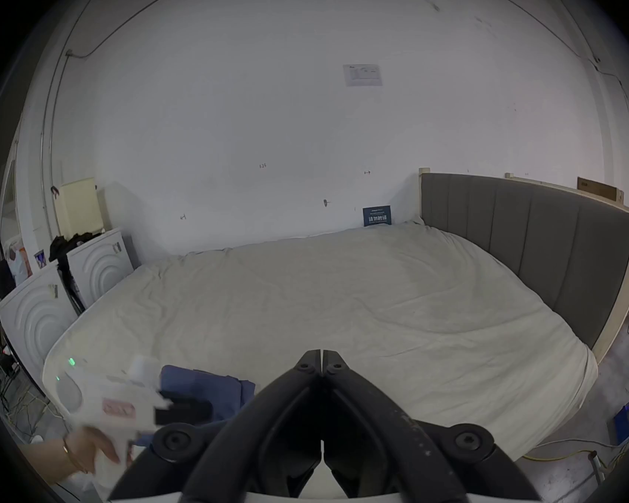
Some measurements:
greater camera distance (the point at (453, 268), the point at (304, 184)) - The point at (304, 184)
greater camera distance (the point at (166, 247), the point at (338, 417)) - The point at (166, 247)
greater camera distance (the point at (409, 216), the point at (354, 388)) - The point at (409, 216)
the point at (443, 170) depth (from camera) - 115 cm
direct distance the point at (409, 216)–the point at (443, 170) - 39 cm
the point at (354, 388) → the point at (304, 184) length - 123 cm
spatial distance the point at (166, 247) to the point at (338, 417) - 172 cm
